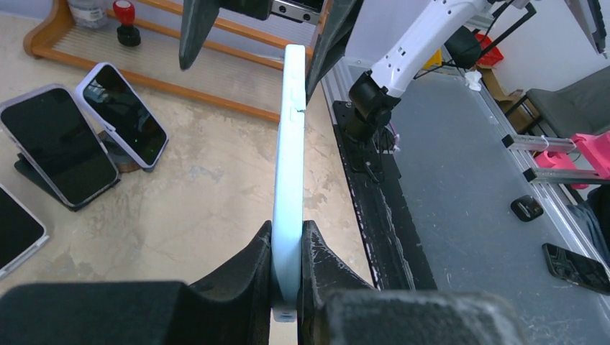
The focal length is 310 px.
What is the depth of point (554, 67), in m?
2.322
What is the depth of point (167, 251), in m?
0.435
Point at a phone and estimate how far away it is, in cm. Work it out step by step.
Pixel: (106, 96)
Edges: (87, 74), (161, 153)
Span in pixels = sqrt((161 - 87)^2 + (153 - 74)^2) = 108 px
Actual span: about 14.9 cm
Distance = focal length * actual span / span in pixels = 310 * 14.9 / 108 = 42.8 cm
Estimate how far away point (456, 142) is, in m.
0.788
